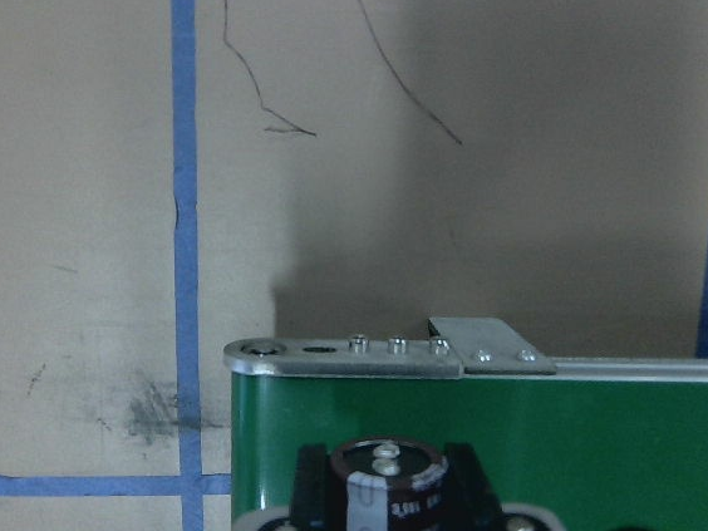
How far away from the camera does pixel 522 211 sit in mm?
267

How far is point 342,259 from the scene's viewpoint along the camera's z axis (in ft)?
0.870

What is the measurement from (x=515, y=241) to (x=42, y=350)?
0.733 ft

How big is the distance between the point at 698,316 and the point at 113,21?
0.297 meters

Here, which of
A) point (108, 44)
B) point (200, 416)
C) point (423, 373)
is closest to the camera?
point (423, 373)

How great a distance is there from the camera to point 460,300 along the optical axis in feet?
0.888

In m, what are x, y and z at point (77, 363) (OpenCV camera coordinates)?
(-0.128, 0.045, 0.265)

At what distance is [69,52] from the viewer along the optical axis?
0.247 m

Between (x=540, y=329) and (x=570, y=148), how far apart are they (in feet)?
0.275

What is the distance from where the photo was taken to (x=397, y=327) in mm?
270

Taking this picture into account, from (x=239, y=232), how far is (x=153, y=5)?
0.103 meters

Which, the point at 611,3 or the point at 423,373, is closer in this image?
the point at 423,373

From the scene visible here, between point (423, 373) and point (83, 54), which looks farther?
point (83, 54)

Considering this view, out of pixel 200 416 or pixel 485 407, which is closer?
pixel 485 407

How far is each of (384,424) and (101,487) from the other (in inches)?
6.19

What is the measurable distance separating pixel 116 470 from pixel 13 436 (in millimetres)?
50

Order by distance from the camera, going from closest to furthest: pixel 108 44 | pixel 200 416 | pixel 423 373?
1. pixel 423 373
2. pixel 108 44
3. pixel 200 416

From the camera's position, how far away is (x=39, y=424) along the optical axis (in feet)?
0.880

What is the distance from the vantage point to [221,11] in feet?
0.814

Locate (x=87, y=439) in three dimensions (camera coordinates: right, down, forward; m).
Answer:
(-0.126, 0.082, 0.270)

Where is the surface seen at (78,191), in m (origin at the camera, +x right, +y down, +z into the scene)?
(-0.122, -0.033, 0.255)

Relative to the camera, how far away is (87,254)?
259 mm

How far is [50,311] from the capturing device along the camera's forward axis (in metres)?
0.261
